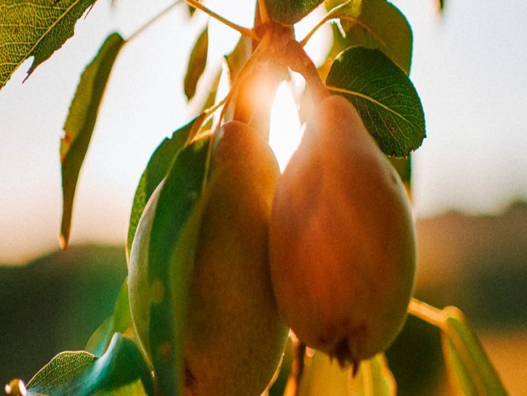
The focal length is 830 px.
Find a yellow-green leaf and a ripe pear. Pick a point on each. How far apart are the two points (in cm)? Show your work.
Yellow-green leaf: pixel (82, 124), depth ≈ 33.1 cm
Ripe pear: pixel (342, 238), depth ≈ 23.9 cm
Gap in the image plane ≈ 10.3 cm
Depth gap = 33.1 - 23.9 = 9.2 cm
Total distance = sqrt(gap in the image plane^2 + depth gap^2) = sqrt(10.3^2 + 9.2^2) = 13.8 cm
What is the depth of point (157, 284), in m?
0.24
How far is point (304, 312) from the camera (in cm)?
24.2
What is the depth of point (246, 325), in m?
0.25
